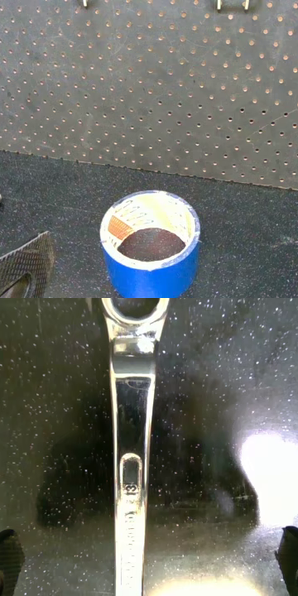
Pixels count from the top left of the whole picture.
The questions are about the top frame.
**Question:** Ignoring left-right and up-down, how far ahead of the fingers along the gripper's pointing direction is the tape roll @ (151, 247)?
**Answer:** That'd be 10.3 centimetres.

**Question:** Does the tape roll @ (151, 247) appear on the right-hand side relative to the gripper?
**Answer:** no

